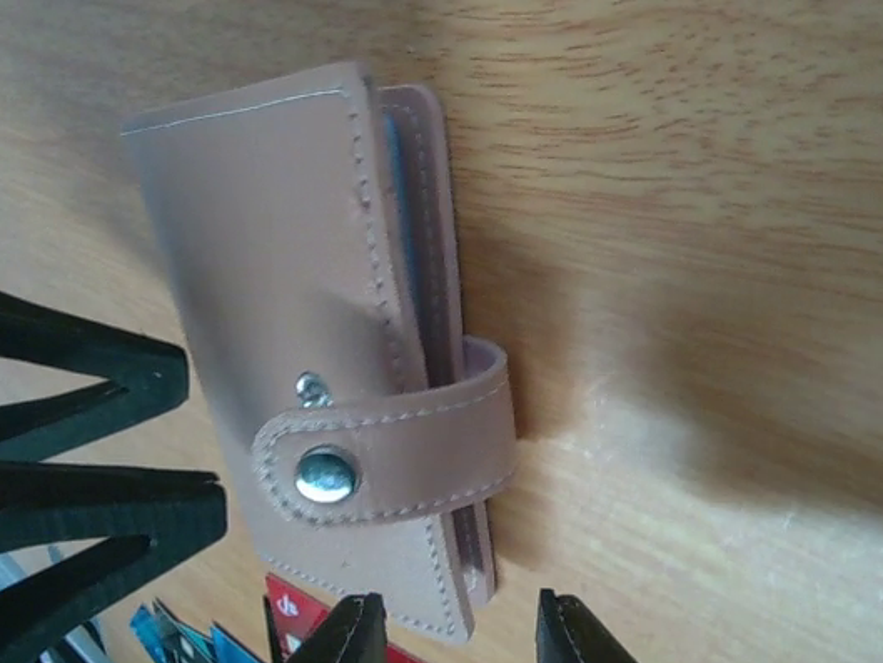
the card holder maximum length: 0.10 m
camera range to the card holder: 0.10 m
